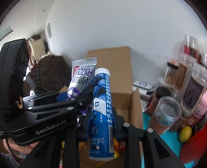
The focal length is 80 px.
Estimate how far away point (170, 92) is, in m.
0.197
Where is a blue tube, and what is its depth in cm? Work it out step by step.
Pixel: (102, 106)
Edge pixels: (91, 114), (112, 114)
Span in pixels = 112 - 91 = 21 px
Real span ≈ 2.6 cm
Depth = focal length * real span / span in pixels = 80 * 2.6 / 21 = 9.9 cm
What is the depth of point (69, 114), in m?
0.070
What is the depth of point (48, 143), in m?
0.046
